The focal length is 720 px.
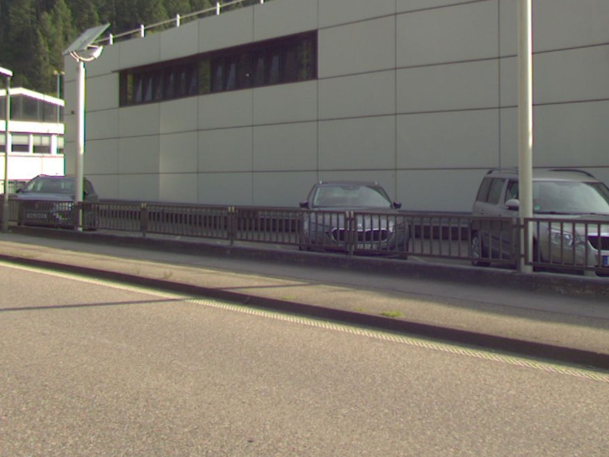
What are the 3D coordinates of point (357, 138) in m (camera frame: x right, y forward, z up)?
(1.49, 19.99, 2.46)

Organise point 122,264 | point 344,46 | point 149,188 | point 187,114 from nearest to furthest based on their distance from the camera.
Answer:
point 122,264 < point 344,46 < point 187,114 < point 149,188

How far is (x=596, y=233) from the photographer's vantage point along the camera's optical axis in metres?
8.70

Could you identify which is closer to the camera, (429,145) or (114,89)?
(429,145)

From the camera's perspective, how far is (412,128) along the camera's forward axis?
61.1ft

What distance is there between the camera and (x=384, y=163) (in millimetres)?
19317

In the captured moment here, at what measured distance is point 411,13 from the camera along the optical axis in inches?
729

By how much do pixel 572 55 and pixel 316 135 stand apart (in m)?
8.08

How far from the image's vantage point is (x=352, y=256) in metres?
11.6

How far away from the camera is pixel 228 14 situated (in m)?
23.8

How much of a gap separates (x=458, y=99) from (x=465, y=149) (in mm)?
1262

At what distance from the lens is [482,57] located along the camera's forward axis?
678 inches

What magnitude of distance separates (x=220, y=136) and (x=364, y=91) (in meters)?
6.58

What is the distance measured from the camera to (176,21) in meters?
27.8

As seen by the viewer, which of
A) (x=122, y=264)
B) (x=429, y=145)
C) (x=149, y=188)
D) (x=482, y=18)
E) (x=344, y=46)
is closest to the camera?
(x=122, y=264)

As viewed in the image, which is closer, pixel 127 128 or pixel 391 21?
pixel 391 21

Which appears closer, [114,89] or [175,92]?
[175,92]

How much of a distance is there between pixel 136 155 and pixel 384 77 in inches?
521

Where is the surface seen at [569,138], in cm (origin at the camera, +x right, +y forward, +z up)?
(601, 1575, 195)

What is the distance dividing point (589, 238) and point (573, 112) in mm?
7929

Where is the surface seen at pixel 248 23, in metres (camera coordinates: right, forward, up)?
(-1.81, 23.25, 6.51)

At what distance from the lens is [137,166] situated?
1142 inches

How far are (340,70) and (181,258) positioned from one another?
10051mm
